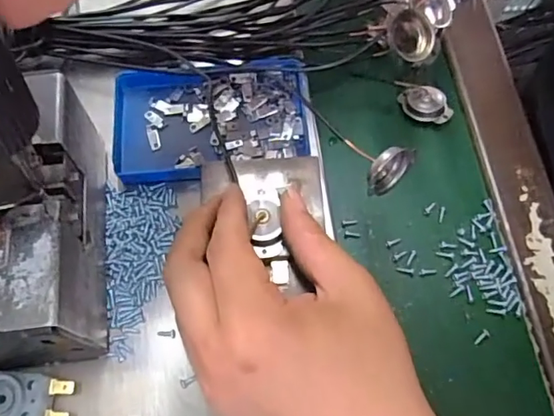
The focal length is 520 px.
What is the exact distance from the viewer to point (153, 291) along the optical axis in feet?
0.922

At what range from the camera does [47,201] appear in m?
0.218

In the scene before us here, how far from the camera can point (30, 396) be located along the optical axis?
0.805 feet

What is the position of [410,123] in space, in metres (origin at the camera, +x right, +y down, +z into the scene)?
(0.087, -0.056, 0.350)

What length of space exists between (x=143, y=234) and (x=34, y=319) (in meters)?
0.099

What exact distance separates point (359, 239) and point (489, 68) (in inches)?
6.07

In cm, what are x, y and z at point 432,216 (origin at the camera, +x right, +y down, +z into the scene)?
(9.4, 0.5, 32.4)

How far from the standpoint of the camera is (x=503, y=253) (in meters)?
0.317

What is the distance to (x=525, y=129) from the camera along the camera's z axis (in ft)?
1.147

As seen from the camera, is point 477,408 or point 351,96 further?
point 351,96

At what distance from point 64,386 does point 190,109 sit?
173 mm

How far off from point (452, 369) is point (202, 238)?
159 millimetres

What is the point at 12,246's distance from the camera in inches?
8.21

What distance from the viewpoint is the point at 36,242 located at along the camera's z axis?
0.209 m

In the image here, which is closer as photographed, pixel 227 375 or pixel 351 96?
pixel 227 375

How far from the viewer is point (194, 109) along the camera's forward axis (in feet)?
1.053

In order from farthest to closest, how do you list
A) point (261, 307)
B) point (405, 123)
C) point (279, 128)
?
point (405, 123) > point (279, 128) > point (261, 307)

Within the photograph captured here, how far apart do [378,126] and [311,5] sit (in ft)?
0.307

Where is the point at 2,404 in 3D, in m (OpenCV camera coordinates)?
(-0.130, 0.093, 0.240)

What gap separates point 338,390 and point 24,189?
153 mm

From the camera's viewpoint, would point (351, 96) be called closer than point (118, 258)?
No

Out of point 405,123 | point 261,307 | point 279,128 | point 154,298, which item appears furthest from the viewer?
point 405,123

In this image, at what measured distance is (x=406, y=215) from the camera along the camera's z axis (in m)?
0.324
